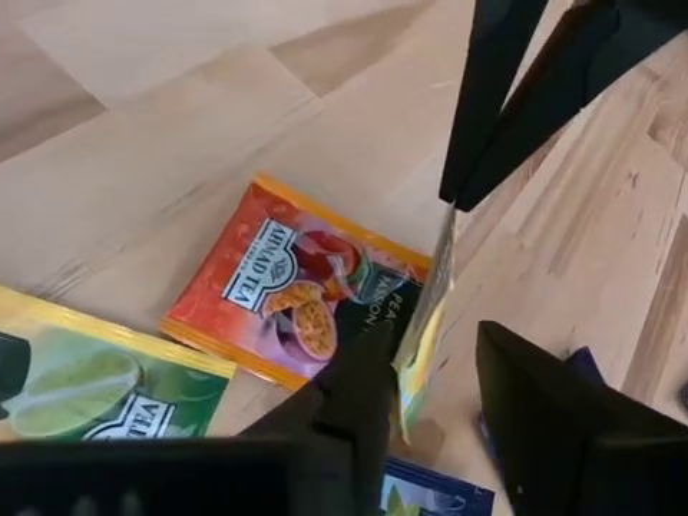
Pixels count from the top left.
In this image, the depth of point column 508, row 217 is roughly 20.9 centimetres.
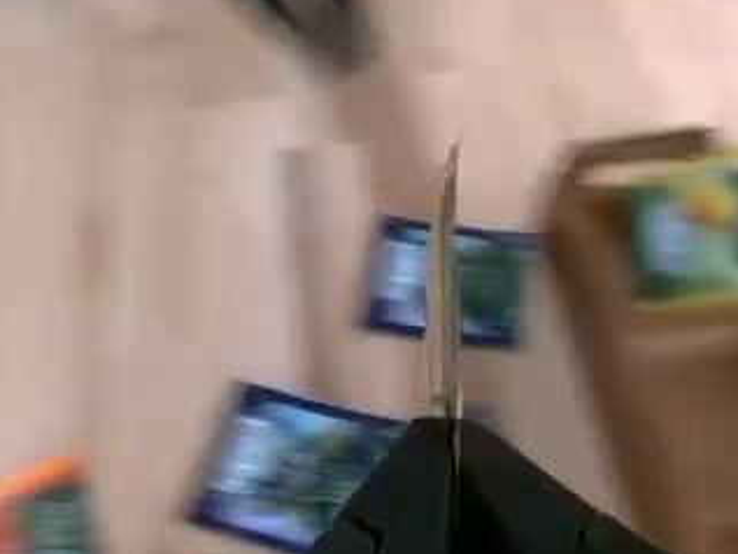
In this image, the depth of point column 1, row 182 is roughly 40.4 centimetres.
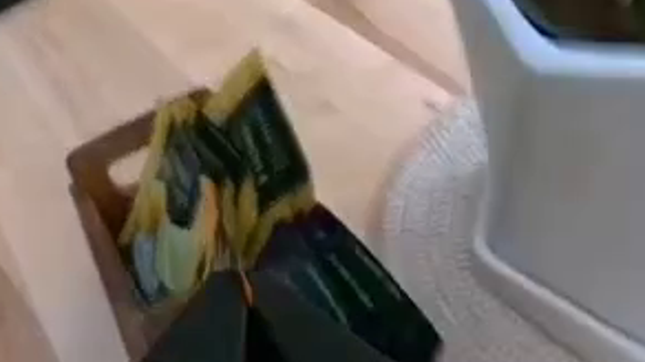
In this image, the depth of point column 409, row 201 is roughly 31.6 centimetres.
